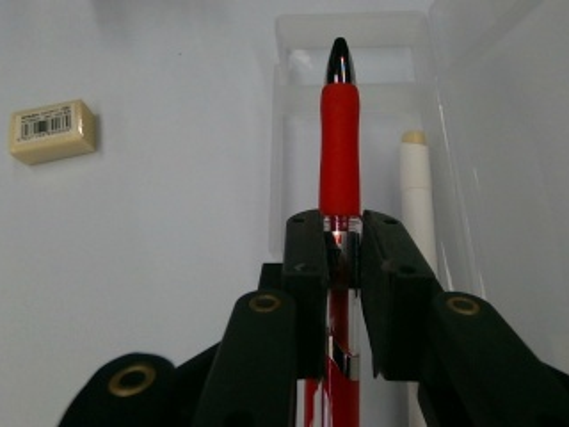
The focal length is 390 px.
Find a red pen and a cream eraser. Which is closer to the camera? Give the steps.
Red pen: pixel (336, 390), depth ≈ 8.4 cm
Cream eraser: pixel (52, 128), depth ≈ 17.3 cm
Comparison: 8.4 < 17.3
Closer to the camera: red pen
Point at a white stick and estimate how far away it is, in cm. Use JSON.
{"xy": [413, 146], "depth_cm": 16.2}
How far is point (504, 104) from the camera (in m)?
0.185
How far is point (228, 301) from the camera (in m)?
0.155
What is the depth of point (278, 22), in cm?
19.0
